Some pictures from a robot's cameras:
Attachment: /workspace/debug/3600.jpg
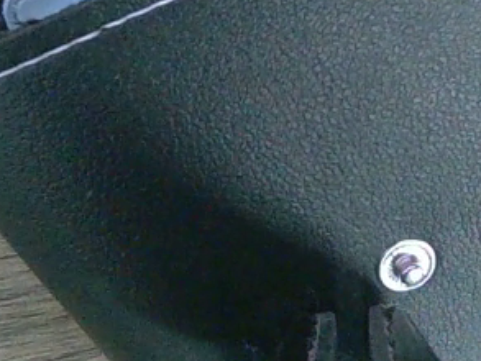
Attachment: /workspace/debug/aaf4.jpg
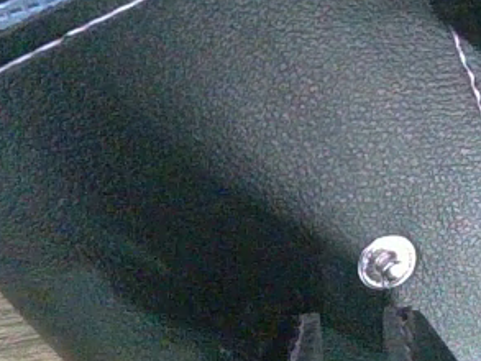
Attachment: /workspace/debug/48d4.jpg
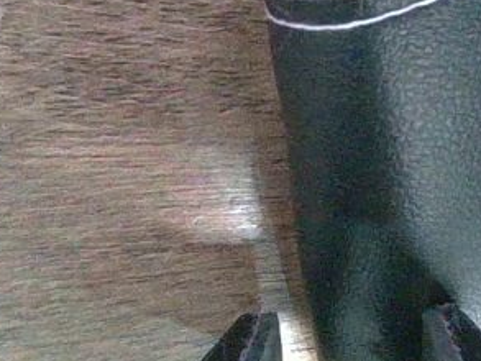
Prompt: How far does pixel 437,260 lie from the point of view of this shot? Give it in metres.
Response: 0.084m.

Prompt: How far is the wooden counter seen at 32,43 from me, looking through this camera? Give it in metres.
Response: 0.076m.

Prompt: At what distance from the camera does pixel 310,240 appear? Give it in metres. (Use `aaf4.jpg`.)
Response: 0.088m.

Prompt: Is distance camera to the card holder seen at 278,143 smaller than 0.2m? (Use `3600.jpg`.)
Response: Yep.

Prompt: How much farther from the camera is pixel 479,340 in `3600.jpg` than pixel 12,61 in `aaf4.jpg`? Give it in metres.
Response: 0.024m.

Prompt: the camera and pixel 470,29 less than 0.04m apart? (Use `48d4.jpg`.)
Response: Nope.

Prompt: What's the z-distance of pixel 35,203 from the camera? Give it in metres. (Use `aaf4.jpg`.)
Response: 0.081m.

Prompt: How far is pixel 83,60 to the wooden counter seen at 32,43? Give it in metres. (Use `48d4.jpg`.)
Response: 0.006m.

